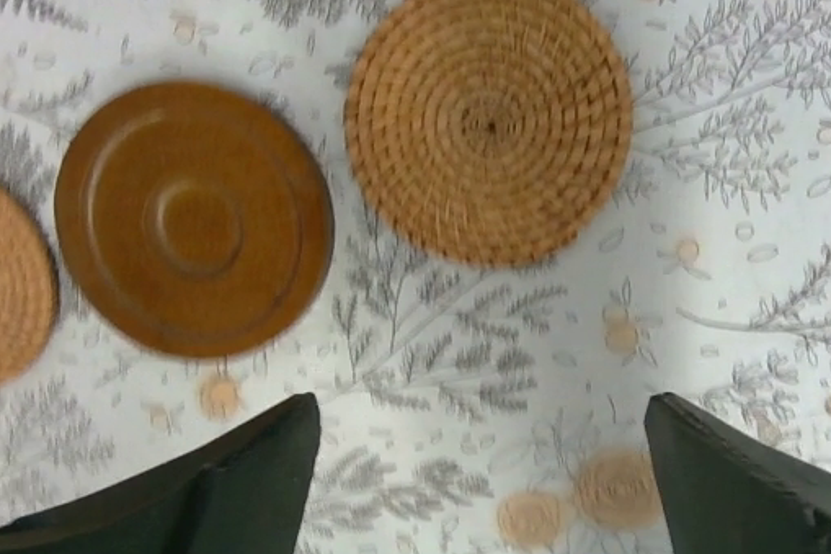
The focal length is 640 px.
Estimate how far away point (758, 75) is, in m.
0.23
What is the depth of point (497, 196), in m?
0.24
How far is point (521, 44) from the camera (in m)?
0.23
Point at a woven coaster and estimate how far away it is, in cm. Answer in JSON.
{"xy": [488, 103], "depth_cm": 23.6}
